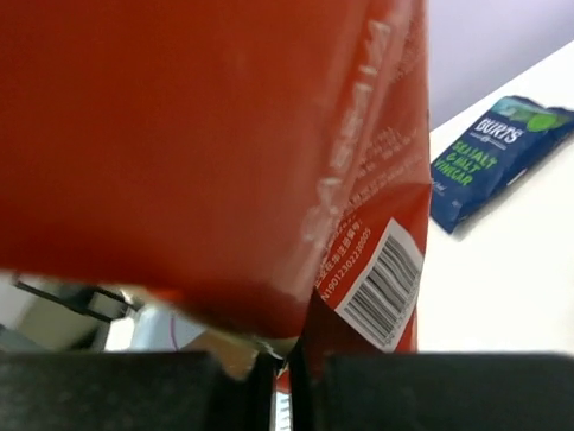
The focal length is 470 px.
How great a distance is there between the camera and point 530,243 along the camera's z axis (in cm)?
45.5

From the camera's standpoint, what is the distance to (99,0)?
66 millimetres

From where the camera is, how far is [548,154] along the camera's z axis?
0.515 meters

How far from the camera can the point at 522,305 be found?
41.8cm

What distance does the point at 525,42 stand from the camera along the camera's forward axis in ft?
2.192

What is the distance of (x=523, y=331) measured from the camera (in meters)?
0.401

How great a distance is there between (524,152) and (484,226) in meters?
0.093

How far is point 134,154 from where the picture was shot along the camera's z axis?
0.067m

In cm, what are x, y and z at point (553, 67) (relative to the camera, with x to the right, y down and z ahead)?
(35.7, -19.9, 61.4)

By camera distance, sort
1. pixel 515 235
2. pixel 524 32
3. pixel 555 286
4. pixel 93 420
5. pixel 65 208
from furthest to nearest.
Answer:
1. pixel 524 32
2. pixel 515 235
3. pixel 555 286
4. pixel 65 208
5. pixel 93 420

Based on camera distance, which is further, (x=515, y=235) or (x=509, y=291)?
(x=515, y=235)

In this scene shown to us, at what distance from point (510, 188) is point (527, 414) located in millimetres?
545

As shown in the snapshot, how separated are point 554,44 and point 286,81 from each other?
0.739 meters

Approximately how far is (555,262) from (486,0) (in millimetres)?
405

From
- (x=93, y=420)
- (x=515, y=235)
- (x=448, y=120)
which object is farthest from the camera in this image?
(x=448, y=120)

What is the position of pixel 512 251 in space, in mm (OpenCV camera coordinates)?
(226, 36, 463)

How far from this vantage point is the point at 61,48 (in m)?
0.064

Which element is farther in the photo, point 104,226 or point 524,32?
point 524,32

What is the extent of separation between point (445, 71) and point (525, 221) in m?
0.315

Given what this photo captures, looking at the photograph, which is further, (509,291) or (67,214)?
(509,291)

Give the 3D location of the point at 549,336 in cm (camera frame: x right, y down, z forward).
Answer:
(21.7, 10.0, 38.2)

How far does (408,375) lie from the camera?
3.3 centimetres

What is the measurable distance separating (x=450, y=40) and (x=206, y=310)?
701 millimetres
